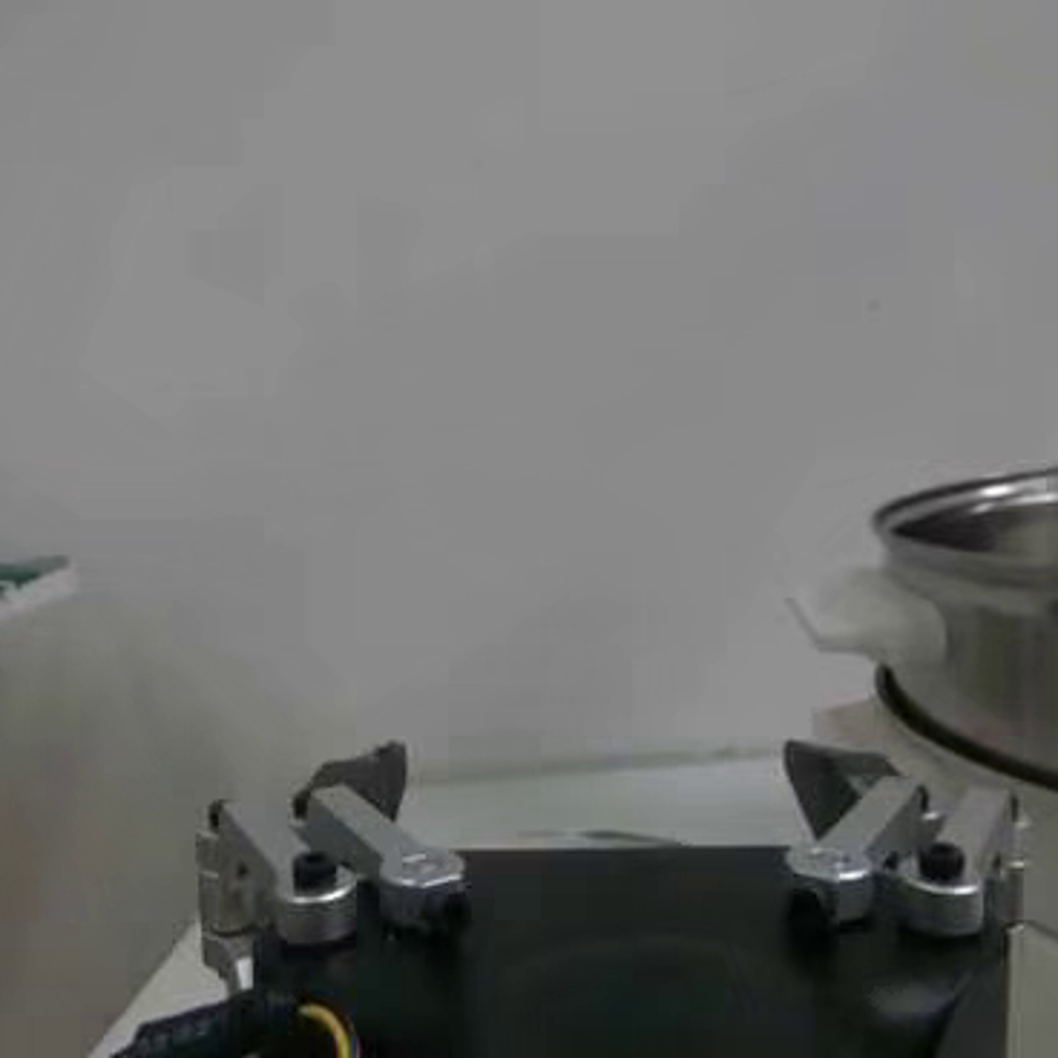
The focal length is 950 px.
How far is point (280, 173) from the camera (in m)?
0.69
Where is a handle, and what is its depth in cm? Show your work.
Position in the image: (863, 616)
Edges: (797, 615), (941, 615)
Span in the image = 941 − 797 = 144 px
Real span ≈ 5.5 cm
Distance = focal length × real span / span in the image = 950 × 5.5 / 144 = 36.3 cm
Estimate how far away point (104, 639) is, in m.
0.76
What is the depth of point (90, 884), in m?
0.80
